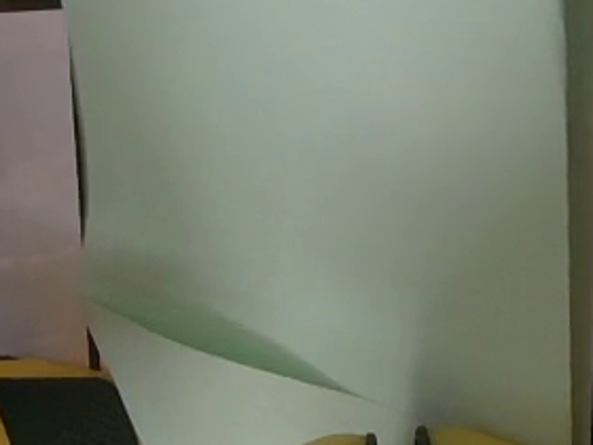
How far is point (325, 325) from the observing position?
0.107 meters

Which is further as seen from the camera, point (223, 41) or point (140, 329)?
point (140, 329)

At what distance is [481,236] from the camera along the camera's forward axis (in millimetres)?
87

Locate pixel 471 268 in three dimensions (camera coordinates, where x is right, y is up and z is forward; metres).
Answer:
(0.019, -0.005, 0.088)

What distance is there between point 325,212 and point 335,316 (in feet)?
0.043

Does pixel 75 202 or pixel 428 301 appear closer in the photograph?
pixel 428 301

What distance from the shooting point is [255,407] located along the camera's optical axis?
121mm

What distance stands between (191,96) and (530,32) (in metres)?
0.056

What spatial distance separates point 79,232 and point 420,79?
8.4cm

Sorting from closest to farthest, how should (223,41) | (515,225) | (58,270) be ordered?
(515,225) → (223,41) → (58,270)

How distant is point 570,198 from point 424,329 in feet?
0.082

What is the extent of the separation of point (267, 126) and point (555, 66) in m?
0.042

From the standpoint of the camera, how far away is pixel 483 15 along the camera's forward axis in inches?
3.20

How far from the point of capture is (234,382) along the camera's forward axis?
0.124 metres

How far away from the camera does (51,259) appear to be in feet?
0.534

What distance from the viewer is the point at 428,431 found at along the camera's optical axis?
3.45 inches

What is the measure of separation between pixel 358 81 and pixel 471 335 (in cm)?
3.1

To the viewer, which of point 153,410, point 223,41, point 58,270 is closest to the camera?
point 223,41

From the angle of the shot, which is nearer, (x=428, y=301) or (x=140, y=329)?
(x=428, y=301)

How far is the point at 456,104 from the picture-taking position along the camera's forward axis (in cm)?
8.6

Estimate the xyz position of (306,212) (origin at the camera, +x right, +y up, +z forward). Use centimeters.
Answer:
(0.1, 0.1, 10.6)

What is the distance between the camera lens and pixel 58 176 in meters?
0.155

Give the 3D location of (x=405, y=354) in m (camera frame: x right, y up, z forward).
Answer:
(0.013, -0.015, 0.098)
